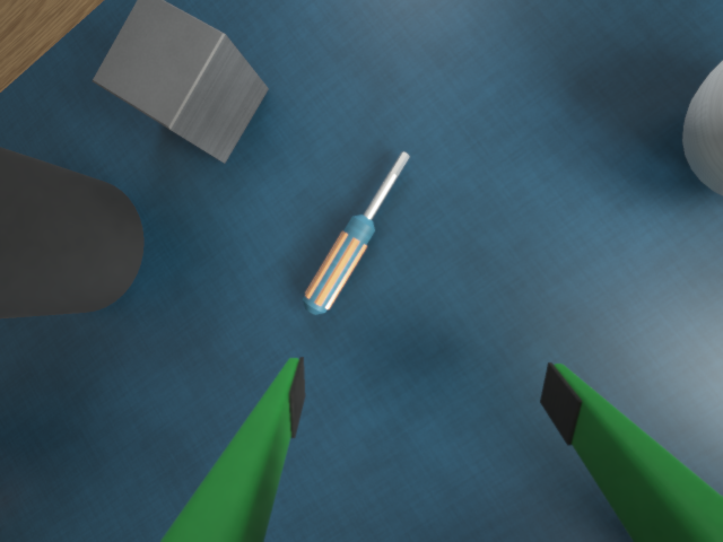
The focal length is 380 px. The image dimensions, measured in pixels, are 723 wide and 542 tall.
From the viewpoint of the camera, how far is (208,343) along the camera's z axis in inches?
6.91

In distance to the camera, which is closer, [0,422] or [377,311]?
[377,311]

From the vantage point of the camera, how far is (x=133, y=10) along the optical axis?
144mm

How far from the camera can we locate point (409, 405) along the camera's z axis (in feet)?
0.523

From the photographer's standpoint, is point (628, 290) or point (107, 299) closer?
point (628, 290)

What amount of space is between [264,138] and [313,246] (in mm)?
55

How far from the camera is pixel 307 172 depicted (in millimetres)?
171

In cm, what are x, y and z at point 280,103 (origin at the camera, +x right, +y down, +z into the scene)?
(-3.7, -7.6, 17.5)

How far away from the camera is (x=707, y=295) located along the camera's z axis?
0.143 metres

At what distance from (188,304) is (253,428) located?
4.16 inches

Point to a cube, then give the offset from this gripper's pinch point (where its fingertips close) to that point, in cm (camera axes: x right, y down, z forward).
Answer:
(183,76), offset (-8.5, -10.6, 1.3)

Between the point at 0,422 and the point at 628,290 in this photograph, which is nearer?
the point at 628,290

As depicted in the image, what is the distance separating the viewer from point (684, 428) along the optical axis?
0.142 meters

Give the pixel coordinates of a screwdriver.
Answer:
[348,250]

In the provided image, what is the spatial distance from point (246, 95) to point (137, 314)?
11.3 centimetres

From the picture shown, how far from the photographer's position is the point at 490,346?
155 mm

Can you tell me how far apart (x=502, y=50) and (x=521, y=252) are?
0.085 meters

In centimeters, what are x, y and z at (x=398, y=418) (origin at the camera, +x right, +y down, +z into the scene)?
(1.5, 6.1, 16.0)

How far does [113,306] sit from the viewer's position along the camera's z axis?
0.185 metres
